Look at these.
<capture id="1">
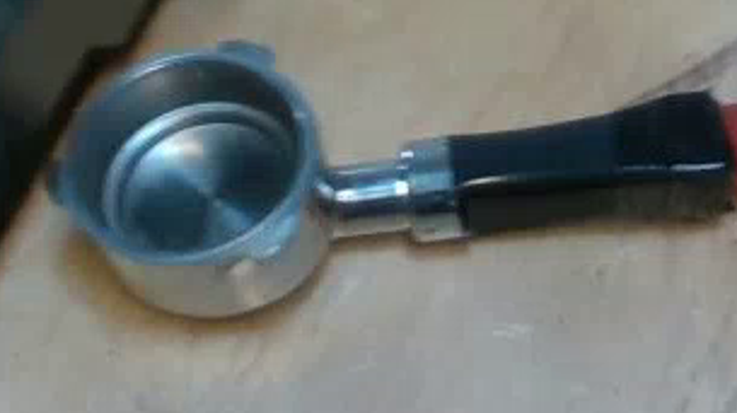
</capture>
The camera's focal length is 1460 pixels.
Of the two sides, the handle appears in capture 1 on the right.
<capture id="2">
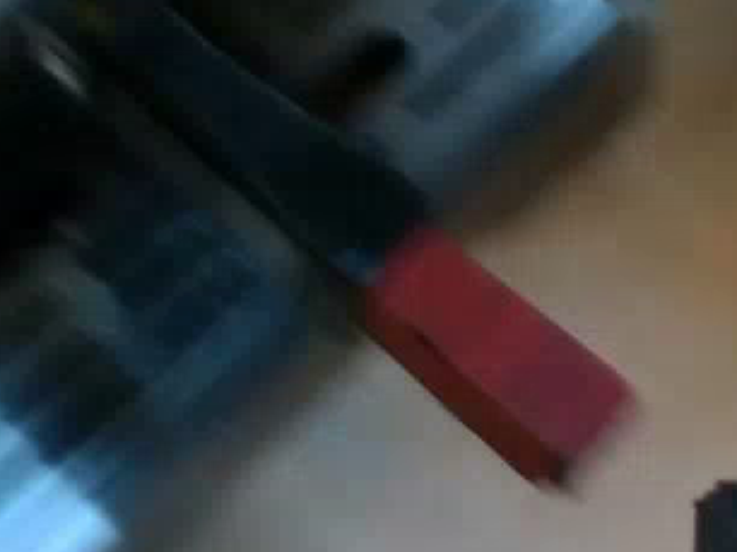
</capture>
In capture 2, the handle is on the right.
